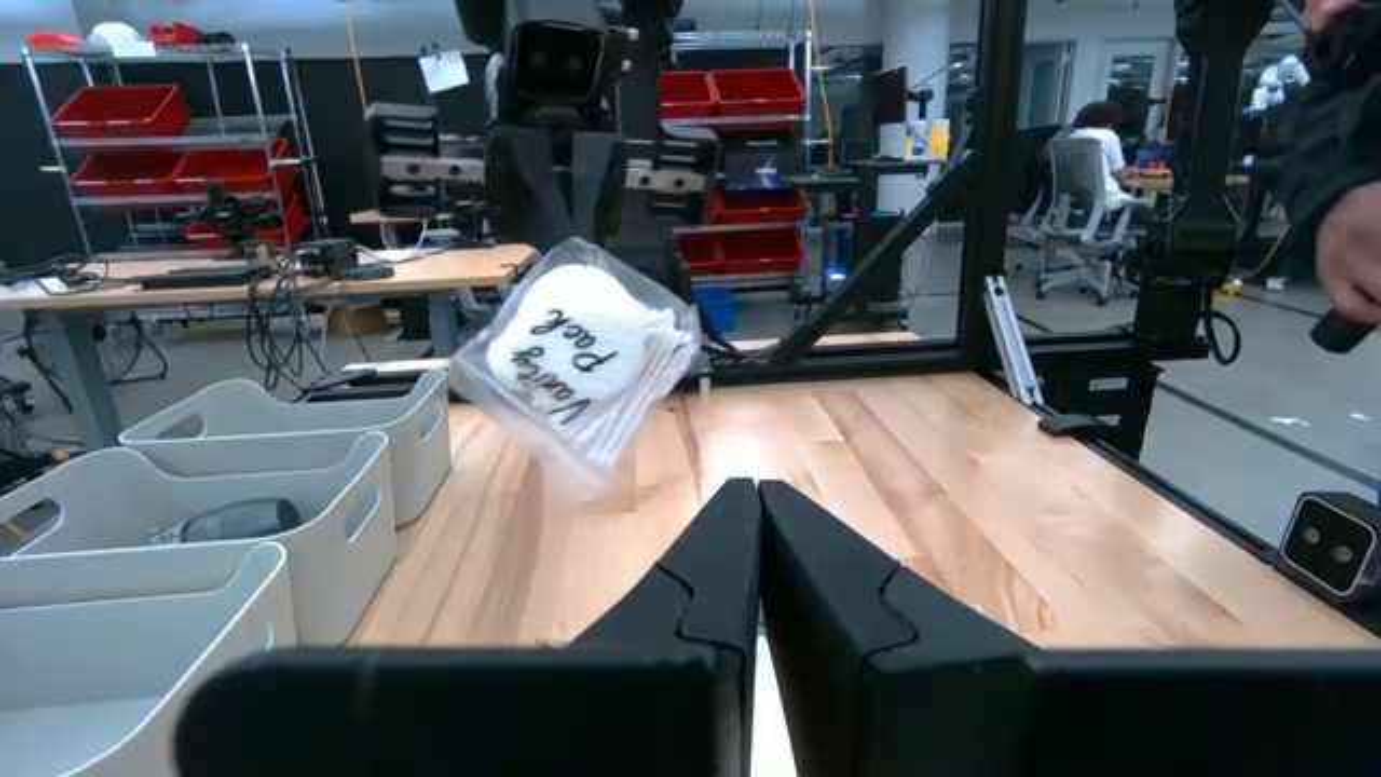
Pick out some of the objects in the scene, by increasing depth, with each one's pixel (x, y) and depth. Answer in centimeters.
- white plastic bin: [102, 657], 33.5 cm
- white plastic bin: [108, 499], 43.7 cm
- white plastic bin: [227, 428], 55.7 cm
- black monitor: [887, 89], 345.0 cm
- gray office chair: [1084, 242], 359.8 cm
- red plastic bin: [728, 206], 366.7 cm
- metal wire shelf: [208, 52], 384.2 cm
- red plastic bin: [773, 249], 385.5 cm
- red plastic bin: [134, 111], 388.7 cm
- red plastic bin: [236, 169], 394.6 cm
- red plastic bin: [137, 171], 395.8 cm
- metal wire shelf: [203, 132], 400.2 cm

